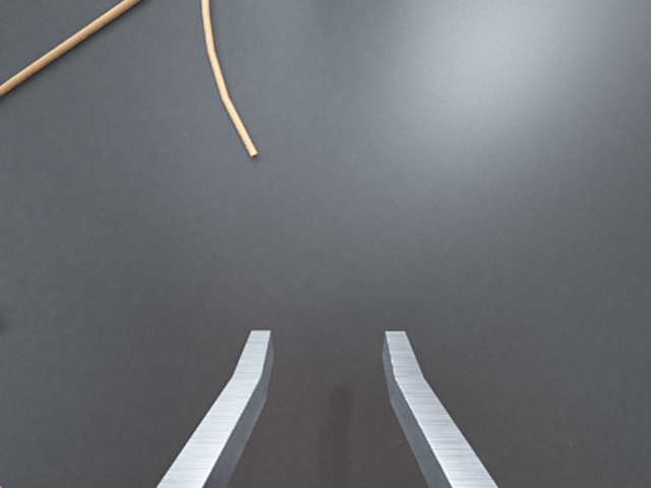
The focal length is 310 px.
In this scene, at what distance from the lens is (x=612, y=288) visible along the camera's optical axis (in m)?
0.153

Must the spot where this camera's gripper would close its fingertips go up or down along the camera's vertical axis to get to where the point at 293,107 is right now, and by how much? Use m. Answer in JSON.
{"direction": "up", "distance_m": 0.116}

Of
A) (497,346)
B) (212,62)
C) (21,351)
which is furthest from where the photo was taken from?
(21,351)

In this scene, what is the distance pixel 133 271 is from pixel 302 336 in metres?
0.111

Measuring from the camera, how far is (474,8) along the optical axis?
0.535 ft

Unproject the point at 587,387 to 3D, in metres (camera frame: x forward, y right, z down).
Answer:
(0.154, 0.129, 0.071)

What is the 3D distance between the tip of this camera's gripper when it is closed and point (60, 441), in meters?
0.204

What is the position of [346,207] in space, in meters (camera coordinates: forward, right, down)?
(0.172, 0.011, -0.020)

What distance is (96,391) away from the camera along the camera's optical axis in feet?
0.638

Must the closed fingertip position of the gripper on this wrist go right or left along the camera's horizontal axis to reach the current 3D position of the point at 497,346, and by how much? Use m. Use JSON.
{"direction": "right", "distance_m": 0.087}

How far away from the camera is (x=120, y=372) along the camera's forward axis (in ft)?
0.630

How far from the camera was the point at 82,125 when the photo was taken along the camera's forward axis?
197mm

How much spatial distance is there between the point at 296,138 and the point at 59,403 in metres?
0.221

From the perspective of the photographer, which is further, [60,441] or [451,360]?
[60,441]

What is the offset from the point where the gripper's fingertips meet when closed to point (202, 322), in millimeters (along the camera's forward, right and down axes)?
(64, -73, 8)

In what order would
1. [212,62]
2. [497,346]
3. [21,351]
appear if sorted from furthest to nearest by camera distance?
1. [21,351]
2. [212,62]
3. [497,346]

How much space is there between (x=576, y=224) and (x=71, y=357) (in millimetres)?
298

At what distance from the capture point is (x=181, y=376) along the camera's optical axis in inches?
7.32

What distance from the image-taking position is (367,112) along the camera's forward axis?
171 mm

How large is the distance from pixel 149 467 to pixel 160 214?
0.152 meters

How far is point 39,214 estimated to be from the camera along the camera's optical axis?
0.661 ft

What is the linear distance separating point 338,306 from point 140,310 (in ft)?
0.395

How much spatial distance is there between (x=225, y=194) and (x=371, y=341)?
11.7cm

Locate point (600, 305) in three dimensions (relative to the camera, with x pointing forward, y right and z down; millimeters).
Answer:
(153, 135, 30)

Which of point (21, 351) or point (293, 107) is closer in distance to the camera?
point (293, 107)

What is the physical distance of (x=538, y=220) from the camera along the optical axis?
15.8 centimetres
